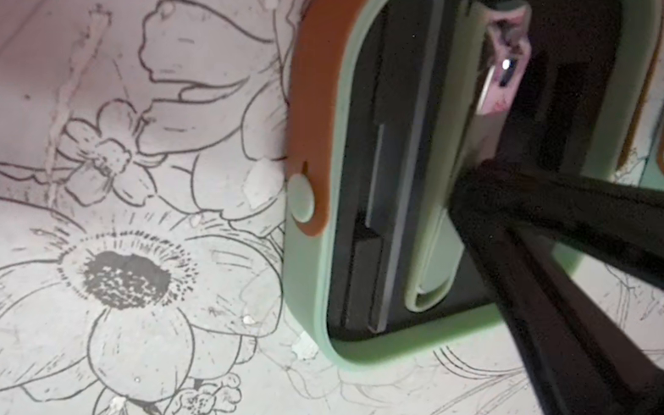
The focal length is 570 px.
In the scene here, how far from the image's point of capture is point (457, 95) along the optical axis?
0.152 meters

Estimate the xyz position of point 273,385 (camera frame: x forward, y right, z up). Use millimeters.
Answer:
(181, -20, -54)

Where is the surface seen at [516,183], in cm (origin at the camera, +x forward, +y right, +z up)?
(14.8, 4.3, 0.5)

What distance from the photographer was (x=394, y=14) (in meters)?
0.136

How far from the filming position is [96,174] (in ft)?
0.406

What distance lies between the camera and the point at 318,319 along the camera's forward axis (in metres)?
0.151

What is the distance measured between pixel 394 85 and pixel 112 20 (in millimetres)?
67

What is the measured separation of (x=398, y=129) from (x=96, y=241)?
0.079 meters

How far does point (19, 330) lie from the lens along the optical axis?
0.126m

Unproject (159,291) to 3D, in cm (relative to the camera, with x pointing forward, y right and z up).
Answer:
(14.4, -4.6, -2.1)

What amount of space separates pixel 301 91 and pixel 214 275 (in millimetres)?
52

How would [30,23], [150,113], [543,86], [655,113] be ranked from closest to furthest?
1. [30,23]
2. [150,113]
3. [543,86]
4. [655,113]

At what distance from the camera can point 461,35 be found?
14.8cm

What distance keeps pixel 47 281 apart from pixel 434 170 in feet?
0.338

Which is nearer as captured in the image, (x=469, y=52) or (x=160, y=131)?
(x=160, y=131)

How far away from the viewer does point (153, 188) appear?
13.3 cm

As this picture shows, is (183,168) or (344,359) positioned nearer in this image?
(183,168)

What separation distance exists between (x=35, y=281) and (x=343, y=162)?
0.260ft

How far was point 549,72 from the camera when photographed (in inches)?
6.85

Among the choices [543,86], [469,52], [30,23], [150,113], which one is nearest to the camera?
[30,23]

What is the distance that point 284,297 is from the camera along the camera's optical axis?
16.9 centimetres

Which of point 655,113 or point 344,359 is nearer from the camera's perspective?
point 344,359

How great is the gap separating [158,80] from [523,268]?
0.323 ft
